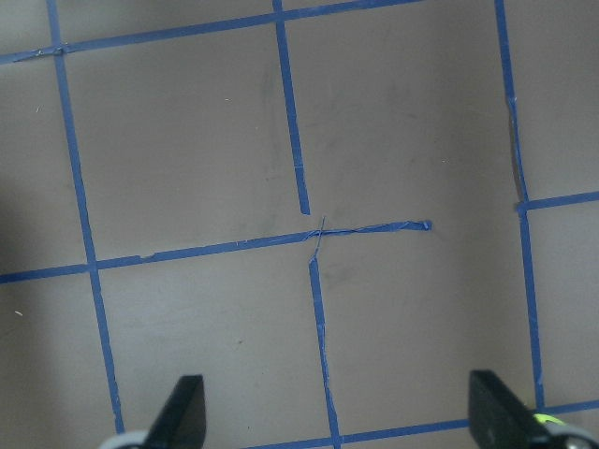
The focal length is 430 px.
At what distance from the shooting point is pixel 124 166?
0.48 meters

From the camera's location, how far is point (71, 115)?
0.47m

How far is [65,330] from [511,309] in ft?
1.64

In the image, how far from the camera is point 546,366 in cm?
49.0

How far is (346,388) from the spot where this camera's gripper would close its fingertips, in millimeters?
358

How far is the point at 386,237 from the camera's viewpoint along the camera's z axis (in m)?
0.48

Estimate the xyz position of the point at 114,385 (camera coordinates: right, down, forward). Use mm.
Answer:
(-211, 181, 492)

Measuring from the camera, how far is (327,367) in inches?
19.35

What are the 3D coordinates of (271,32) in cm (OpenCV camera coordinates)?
(-3.1, -20.8, 46.6)

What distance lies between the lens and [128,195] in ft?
1.57

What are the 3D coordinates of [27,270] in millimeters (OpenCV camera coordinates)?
(-305, 50, 484)

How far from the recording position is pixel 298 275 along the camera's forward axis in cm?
48.4

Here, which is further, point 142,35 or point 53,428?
point 53,428

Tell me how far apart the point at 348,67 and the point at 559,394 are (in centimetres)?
43.7

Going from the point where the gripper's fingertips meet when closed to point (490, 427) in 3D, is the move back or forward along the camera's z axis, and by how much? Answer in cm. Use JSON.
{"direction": "back", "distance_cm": 3.3}

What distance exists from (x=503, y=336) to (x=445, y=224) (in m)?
0.14

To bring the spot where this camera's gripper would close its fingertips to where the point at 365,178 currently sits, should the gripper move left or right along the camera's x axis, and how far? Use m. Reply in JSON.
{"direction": "right", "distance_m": 0.059}

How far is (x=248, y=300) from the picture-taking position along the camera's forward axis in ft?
1.60

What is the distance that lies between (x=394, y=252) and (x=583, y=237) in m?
0.21

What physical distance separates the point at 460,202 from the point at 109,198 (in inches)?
15.20

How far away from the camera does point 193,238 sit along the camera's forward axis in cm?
48.2

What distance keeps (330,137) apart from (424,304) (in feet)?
0.70

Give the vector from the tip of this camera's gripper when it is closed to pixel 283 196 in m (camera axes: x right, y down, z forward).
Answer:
(-0.032, -0.090, 0.318)

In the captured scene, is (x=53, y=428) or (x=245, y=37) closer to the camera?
(x=245, y=37)
